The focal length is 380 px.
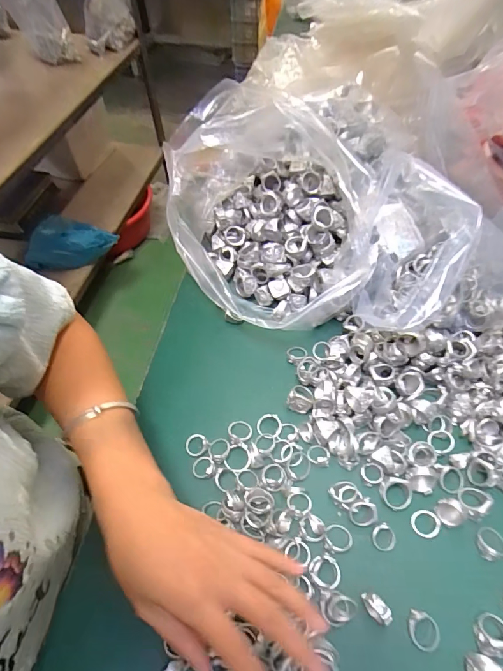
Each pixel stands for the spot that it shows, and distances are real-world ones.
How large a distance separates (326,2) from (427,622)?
735 millimetres

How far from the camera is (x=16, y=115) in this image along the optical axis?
1304 mm

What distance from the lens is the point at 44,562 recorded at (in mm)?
222

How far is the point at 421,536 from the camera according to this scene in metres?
0.312

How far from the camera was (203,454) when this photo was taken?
1.167 ft

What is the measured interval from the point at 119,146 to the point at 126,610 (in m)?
1.683

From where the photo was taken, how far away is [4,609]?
184mm

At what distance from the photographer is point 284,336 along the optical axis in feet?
1.466

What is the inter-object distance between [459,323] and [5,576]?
452 millimetres

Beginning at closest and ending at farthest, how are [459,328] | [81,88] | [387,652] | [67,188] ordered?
[387,652] < [459,328] < [81,88] < [67,188]

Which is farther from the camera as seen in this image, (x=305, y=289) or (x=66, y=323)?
(x=305, y=289)

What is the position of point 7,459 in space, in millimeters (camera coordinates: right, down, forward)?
(-148, 76, 224)

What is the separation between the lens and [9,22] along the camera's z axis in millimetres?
1502

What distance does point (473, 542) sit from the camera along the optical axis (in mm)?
309

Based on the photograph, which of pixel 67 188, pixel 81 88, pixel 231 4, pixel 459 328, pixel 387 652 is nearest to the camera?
pixel 387 652

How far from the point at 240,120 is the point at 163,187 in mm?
1494

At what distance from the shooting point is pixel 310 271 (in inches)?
17.78

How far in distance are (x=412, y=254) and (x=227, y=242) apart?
22.9 cm

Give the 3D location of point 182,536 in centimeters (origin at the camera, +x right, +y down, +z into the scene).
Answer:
(-4.4, 13.1, 23.5)

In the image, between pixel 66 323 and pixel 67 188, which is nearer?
pixel 66 323

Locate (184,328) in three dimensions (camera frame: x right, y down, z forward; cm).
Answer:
(-8.0, -0.7, 45.8)

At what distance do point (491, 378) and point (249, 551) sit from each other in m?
0.296

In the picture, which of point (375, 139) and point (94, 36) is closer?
point (375, 139)
